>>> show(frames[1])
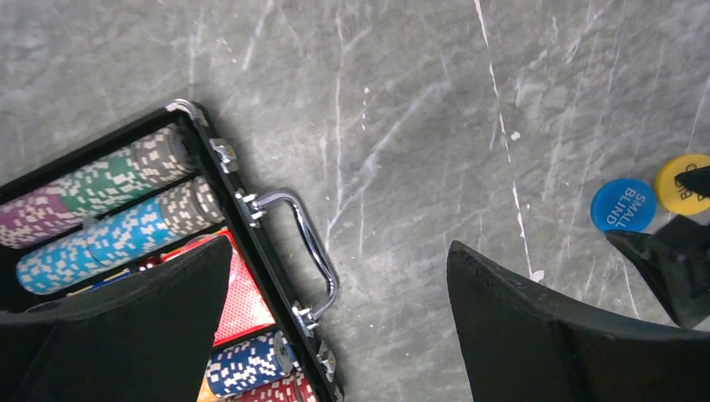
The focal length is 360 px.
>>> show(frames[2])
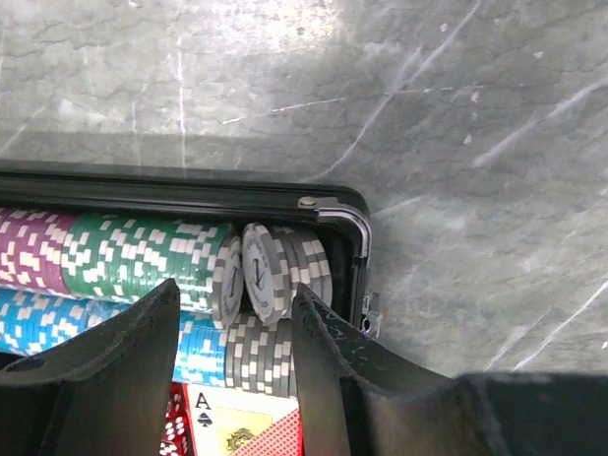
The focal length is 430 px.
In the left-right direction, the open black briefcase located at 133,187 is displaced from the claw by 0.046 m left.
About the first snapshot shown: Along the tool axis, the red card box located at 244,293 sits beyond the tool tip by 0.051 m.
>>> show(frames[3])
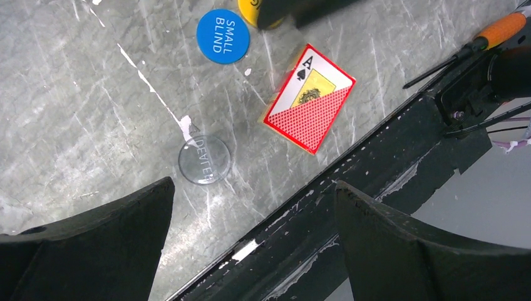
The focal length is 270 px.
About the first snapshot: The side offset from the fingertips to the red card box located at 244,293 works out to 0.087 m left.
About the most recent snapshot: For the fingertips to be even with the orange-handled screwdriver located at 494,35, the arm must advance 0.245 m.
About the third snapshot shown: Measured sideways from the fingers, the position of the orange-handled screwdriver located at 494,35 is 0.290 m right.
